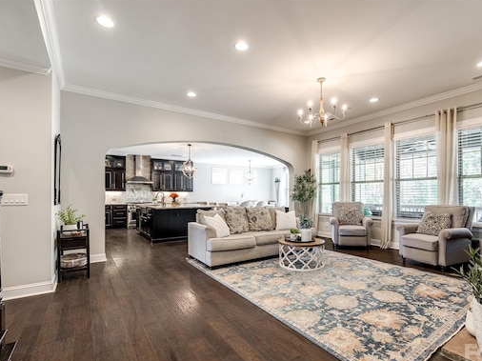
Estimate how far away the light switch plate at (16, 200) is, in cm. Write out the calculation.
Edge pixels: (0, 199), (28, 199)
Actual span: about 31.5 cm
Apparent span = 28 - 0 = 28 px
Focal length: about 260 px
Distance from the camera = focal length * actual span / apparent span = 260 * 31.5 / 28 = 292.5 cm
